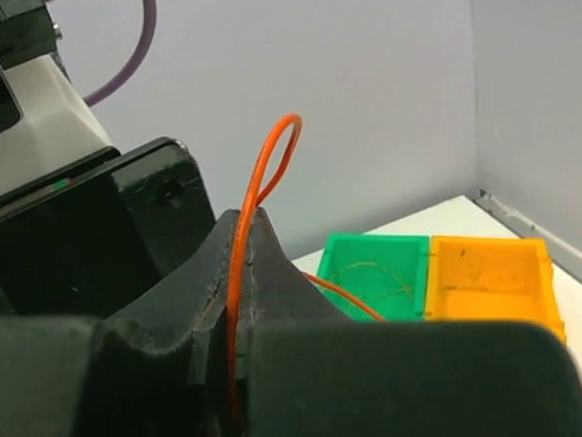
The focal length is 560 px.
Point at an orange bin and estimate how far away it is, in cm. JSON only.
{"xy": [495, 279], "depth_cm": 63.3}
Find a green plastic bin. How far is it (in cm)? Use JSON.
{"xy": [382, 268], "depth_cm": 67.4}
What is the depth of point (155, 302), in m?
0.085
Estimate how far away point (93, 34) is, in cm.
59.7
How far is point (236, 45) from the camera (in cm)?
65.2
